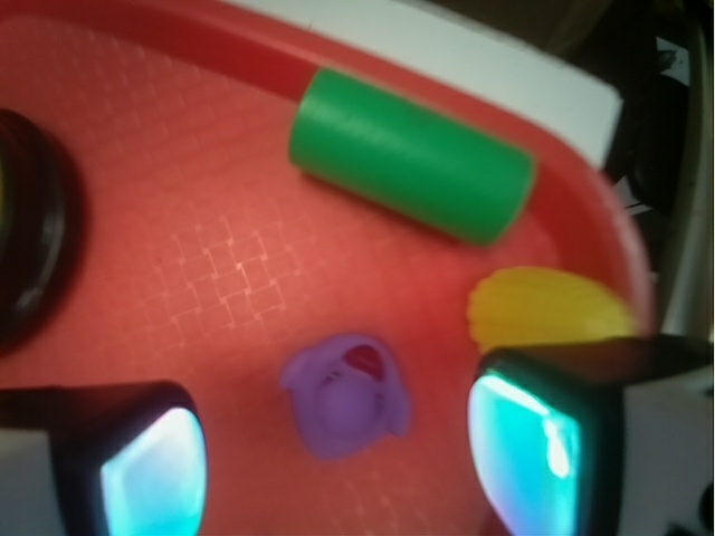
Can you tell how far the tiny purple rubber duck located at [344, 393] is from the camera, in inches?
3.5 in
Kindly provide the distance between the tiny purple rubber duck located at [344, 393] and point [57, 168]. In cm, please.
11.0 cm
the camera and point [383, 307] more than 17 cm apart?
no
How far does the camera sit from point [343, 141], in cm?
9.4 cm
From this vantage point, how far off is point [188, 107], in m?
0.120 m
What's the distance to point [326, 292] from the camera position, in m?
0.114 m
